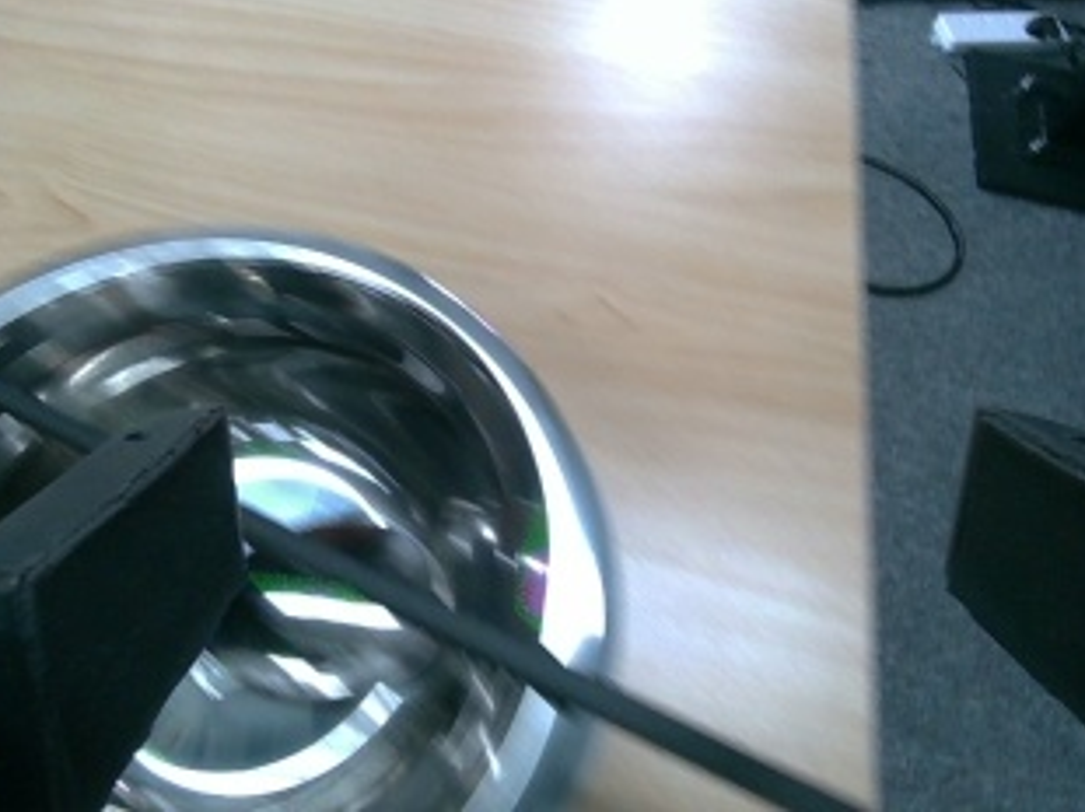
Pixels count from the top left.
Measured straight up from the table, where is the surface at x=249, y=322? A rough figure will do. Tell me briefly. Measured up from the table, the surface at x=249, y=322 is at 0.03 meters.
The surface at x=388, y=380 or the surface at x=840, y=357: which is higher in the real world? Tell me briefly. Of the surface at x=388, y=380 and the surface at x=840, y=357, the surface at x=388, y=380 is higher.
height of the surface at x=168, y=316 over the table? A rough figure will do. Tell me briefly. The surface at x=168, y=316 is 0.04 meters above the table.
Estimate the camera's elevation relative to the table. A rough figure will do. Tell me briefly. The lens's height over the table is 0.18 meters.
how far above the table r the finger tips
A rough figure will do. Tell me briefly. The fingertips are 0.08 meters off the table.
